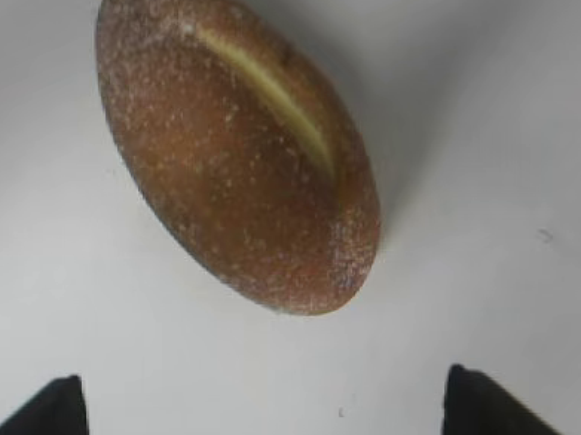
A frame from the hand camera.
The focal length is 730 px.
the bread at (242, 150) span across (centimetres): 6.1
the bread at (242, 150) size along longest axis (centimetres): 11.3
